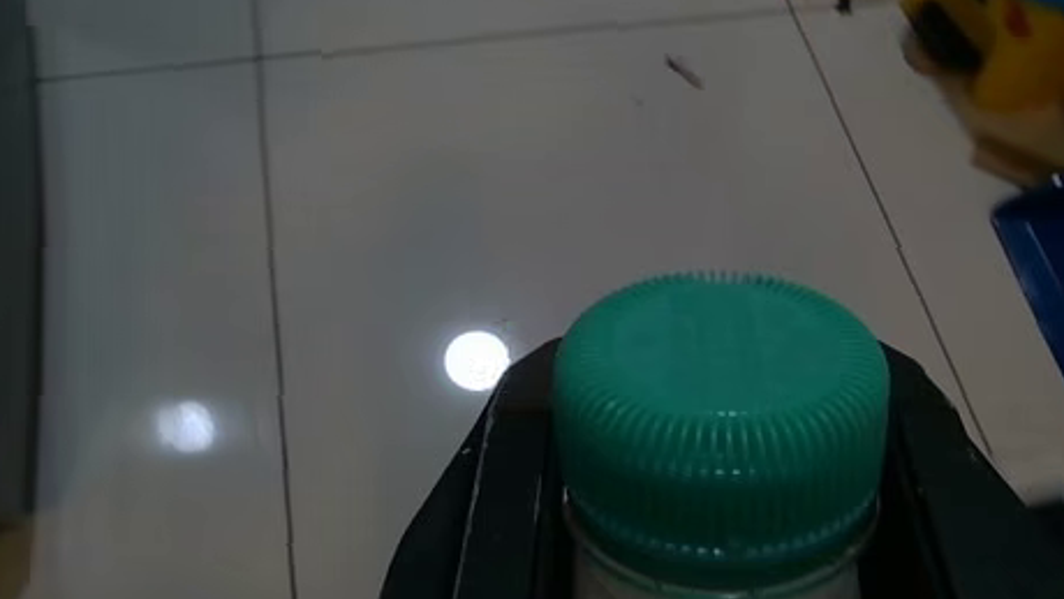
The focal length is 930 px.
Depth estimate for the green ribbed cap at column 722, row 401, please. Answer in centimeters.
I'd say 6.5 centimeters.
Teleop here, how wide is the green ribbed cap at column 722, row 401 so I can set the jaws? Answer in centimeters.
About 2.4 centimeters across.
